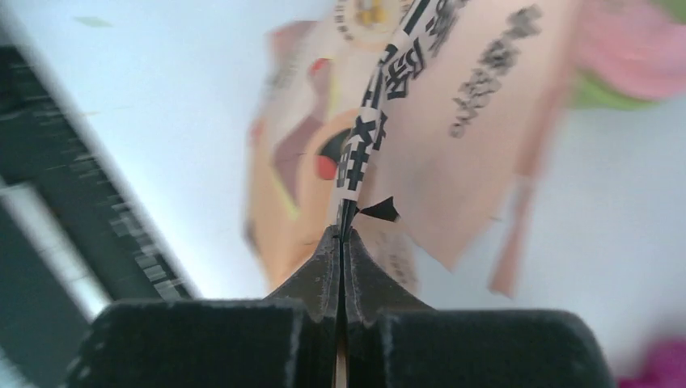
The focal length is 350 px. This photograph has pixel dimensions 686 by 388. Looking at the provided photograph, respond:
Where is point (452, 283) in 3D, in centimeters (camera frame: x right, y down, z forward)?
(9.2, 7.7, 30.2)

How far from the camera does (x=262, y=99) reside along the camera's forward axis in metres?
0.283

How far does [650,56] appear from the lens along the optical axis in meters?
0.230

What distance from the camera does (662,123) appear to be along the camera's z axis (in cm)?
35.6

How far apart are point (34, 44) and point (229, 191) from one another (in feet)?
0.585

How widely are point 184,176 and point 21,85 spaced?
0.130m

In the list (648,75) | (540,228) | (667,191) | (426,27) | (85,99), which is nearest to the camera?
(426,27)

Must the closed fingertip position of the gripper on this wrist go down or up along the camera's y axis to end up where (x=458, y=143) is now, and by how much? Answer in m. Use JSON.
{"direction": "up", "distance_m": 0.041}

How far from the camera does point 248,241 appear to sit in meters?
0.274

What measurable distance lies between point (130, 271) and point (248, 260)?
3.35 inches

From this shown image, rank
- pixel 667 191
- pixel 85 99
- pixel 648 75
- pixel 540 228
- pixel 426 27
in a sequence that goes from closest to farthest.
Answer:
pixel 426 27 → pixel 648 75 → pixel 85 99 → pixel 540 228 → pixel 667 191

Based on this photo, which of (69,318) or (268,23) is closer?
(69,318)

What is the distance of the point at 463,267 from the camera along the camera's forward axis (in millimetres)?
305

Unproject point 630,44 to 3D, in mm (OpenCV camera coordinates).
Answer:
(189, -99, 229)

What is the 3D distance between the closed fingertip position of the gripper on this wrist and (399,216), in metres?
0.030

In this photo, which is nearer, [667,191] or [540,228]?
[540,228]

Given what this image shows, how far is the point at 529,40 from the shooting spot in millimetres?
160

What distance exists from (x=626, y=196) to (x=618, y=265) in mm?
69

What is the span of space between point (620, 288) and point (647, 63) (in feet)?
0.708

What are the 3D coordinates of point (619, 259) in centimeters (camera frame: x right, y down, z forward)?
(26.5, 6.3, 33.5)

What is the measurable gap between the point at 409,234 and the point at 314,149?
0.218 feet

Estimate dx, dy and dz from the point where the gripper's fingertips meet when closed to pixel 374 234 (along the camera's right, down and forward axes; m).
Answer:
(0.014, 0.001, 0.010)

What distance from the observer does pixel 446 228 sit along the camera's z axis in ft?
0.560

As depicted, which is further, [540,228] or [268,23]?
[540,228]

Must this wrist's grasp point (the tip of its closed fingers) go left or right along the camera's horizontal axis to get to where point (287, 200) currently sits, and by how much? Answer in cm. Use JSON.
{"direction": "left", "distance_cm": 3.0}

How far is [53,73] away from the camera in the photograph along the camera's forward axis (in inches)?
10.14

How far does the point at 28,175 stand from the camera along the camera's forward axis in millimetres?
247
